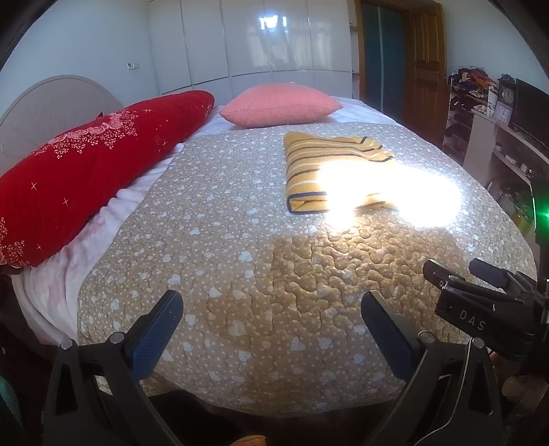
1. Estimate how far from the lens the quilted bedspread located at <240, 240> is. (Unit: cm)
29.1 cm
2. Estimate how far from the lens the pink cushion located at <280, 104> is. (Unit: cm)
63.4 cm
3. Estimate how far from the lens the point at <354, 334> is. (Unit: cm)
18.3 cm
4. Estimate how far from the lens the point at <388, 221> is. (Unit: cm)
29.0 cm
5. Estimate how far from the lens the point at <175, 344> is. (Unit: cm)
18.5 cm
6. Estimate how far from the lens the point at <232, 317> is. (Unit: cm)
20.4 cm
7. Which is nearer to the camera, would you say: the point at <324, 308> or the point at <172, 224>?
the point at <324, 308>
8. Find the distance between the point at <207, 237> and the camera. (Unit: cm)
30.4 cm
